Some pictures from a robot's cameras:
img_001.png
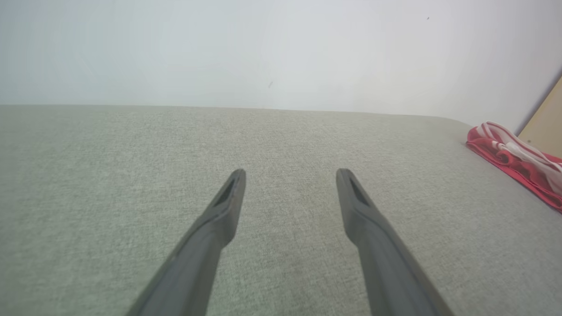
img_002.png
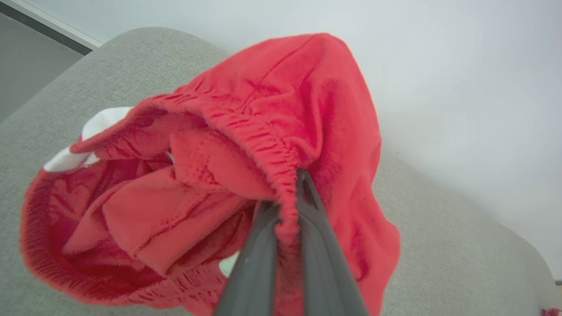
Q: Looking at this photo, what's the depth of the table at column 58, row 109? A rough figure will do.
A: About 22 cm.
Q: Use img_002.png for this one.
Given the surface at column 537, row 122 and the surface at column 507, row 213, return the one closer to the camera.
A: The surface at column 537, row 122.
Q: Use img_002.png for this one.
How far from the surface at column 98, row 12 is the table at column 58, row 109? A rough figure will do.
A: About 33 cm.
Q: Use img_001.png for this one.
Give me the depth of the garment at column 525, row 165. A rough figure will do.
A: About 28 cm.
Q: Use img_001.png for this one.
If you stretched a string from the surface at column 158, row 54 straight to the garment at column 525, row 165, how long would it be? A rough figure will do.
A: About 60 cm.
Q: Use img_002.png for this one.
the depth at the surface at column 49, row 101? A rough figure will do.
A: About 22 cm.
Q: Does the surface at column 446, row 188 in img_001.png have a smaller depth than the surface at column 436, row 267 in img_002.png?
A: Yes.
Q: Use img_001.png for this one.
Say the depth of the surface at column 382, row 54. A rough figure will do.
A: About 57 cm.
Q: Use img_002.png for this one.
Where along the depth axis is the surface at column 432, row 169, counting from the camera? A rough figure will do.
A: About 58 cm.
